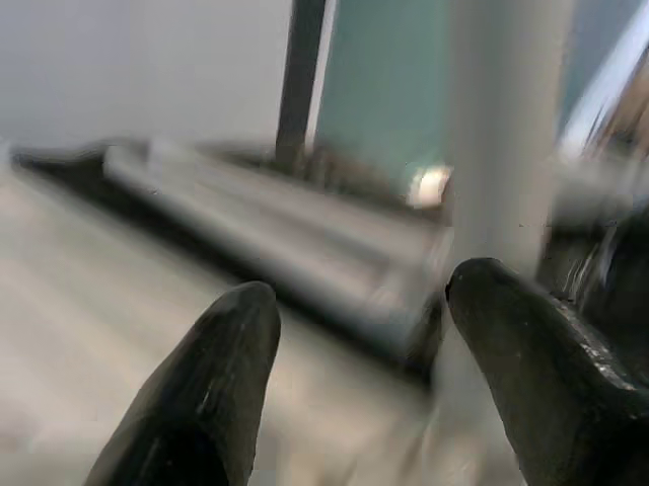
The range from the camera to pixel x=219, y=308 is 8 centimeters.
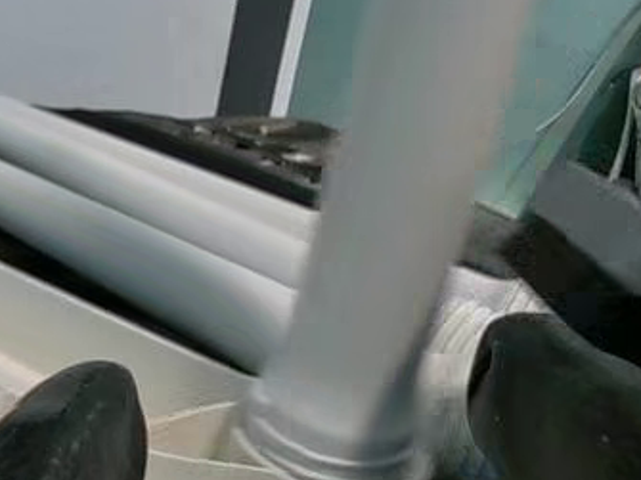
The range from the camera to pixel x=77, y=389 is 8 centimeters.
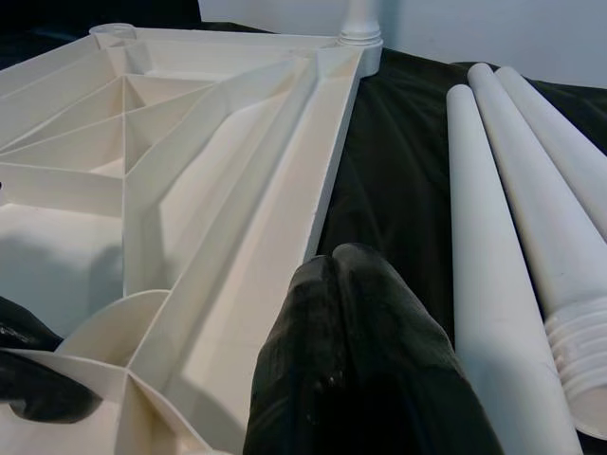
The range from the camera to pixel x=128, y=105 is 34 centimeters.
